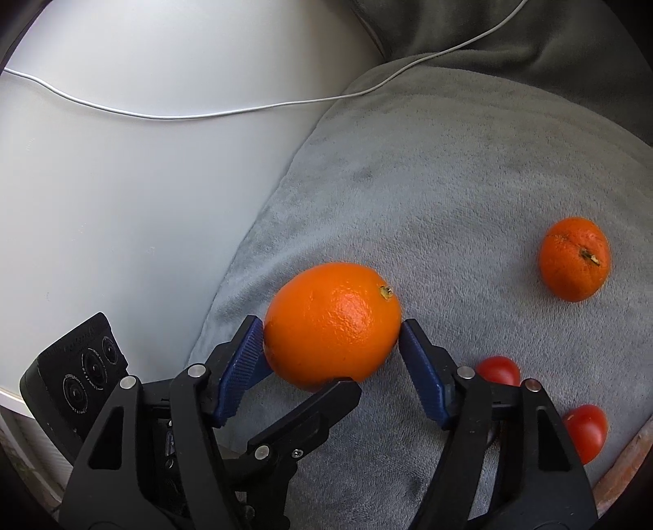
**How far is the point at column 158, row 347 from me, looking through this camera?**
8.8 inches

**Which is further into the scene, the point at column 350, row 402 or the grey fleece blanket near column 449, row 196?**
The grey fleece blanket near column 449, row 196

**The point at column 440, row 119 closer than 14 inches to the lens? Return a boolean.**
True

